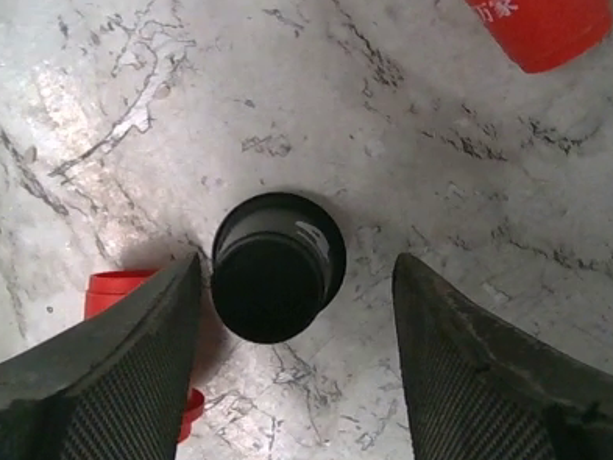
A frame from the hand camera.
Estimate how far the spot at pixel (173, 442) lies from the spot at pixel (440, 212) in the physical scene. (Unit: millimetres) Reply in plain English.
Straight-line distance, the spot at pixel (440, 212) to the spot at pixel (173, 442): 94 millimetres.
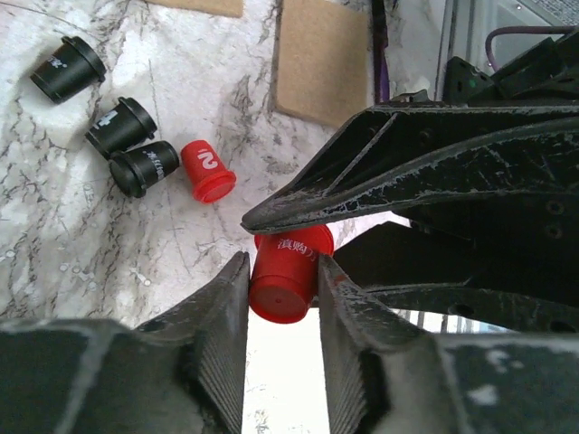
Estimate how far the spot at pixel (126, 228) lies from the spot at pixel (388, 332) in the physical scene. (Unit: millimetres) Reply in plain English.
Straight-line distance, the spot at pixel (388, 332) to the spot at pixel (126, 228): 238 millimetres.
